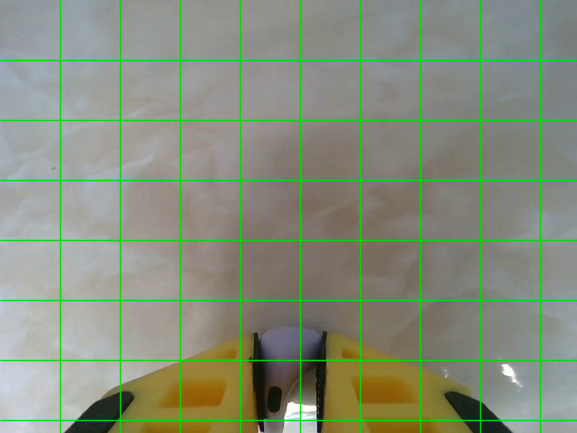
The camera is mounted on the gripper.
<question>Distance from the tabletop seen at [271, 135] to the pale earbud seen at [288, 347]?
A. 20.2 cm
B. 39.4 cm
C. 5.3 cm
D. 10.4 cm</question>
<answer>C</answer>
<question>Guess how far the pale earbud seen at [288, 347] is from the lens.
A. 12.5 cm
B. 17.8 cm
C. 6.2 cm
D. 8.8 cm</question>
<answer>D</answer>
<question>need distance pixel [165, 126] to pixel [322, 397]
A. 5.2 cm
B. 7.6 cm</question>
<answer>B</answer>
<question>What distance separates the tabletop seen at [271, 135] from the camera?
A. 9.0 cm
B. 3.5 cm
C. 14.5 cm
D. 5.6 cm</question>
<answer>A</answer>
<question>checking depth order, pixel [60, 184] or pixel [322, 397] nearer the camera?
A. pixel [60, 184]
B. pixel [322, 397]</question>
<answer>B</answer>
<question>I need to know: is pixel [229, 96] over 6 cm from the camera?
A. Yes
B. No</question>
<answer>A</answer>
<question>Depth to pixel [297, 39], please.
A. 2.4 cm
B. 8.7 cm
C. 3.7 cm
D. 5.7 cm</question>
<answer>B</answer>
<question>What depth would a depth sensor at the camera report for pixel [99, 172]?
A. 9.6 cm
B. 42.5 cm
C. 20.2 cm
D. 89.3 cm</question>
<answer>A</answer>
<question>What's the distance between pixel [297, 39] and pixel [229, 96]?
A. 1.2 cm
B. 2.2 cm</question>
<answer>B</answer>
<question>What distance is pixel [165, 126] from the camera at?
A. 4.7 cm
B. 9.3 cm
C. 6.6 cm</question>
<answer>B</answer>
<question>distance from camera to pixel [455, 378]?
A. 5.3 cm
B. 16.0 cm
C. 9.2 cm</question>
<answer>C</answer>
